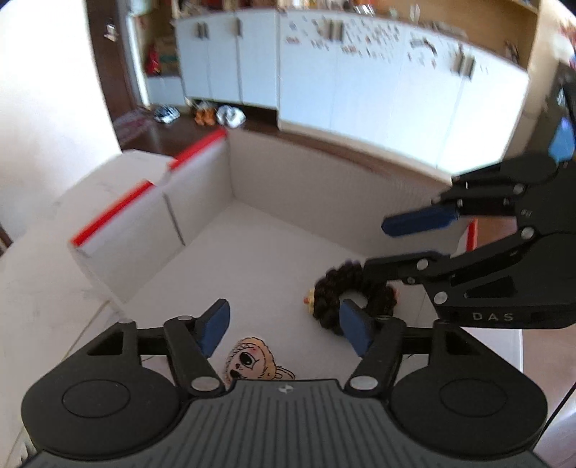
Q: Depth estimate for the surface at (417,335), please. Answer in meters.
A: 0.083
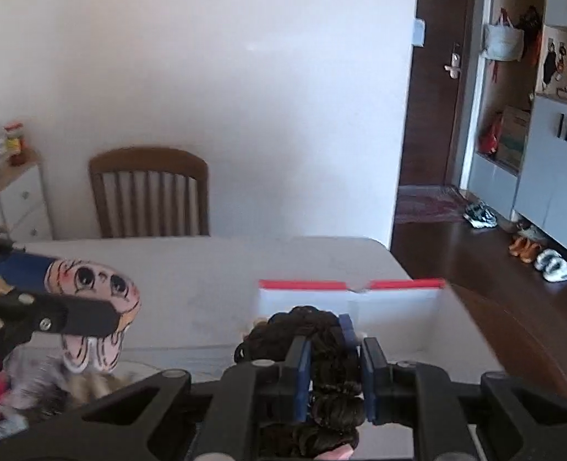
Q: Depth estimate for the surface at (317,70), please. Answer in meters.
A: 1.248
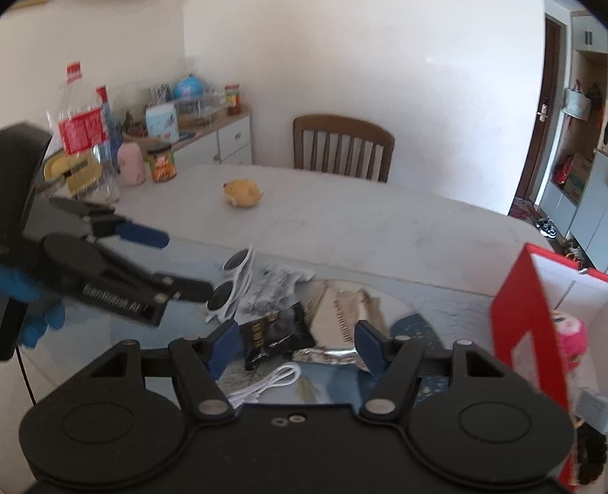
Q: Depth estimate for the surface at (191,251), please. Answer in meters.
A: 0.398
